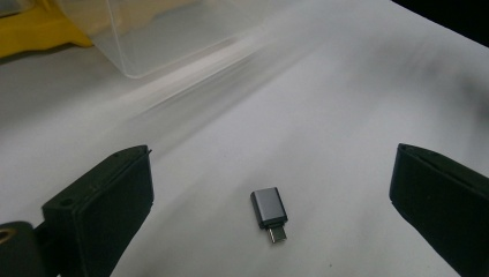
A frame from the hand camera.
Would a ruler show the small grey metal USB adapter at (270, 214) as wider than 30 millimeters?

No.

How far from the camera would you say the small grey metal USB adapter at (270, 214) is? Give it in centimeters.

Estimated at 12.5 centimeters.

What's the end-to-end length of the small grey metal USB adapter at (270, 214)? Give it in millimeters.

Somewhere around 26 millimeters.

